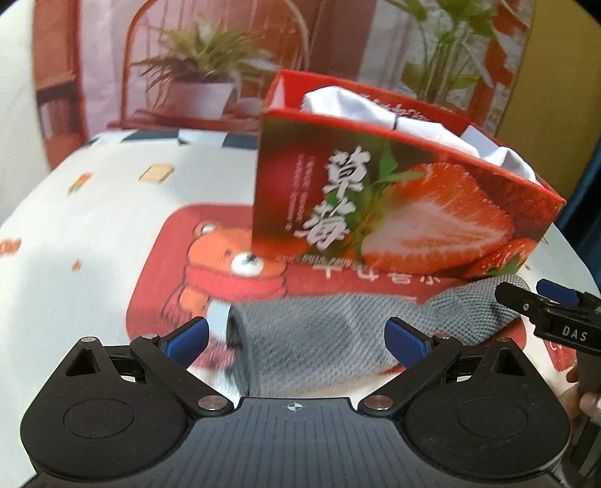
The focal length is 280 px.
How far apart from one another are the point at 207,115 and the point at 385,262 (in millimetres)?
496

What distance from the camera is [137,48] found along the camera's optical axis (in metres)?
0.395

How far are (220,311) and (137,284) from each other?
0.072 metres

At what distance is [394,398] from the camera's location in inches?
2.36

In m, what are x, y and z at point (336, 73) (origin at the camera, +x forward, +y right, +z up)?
(0.472, 0.080, 0.354)

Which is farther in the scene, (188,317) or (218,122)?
(218,122)

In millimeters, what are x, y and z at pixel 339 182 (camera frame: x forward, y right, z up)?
(180, 29, 46)

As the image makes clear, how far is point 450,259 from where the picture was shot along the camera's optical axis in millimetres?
228

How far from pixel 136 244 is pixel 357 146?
19.8cm

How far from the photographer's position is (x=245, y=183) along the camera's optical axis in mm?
314

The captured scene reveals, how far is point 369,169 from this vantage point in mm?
172

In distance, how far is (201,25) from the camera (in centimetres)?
38.4

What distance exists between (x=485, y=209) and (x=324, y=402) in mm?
207

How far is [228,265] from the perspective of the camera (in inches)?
8.74

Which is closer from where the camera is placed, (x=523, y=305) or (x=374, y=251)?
(x=523, y=305)

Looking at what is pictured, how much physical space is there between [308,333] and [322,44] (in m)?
0.523

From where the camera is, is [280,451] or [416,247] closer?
[280,451]

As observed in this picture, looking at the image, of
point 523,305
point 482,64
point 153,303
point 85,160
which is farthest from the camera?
point 482,64

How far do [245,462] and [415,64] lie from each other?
0.637m

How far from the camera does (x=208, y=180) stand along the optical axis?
309 millimetres

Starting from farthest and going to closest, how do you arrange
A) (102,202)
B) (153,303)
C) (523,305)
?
(102,202) > (153,303) > (523,305)

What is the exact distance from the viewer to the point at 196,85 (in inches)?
18.73

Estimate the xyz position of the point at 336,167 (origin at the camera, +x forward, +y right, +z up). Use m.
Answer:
(0.172, 0.026, 0.054)
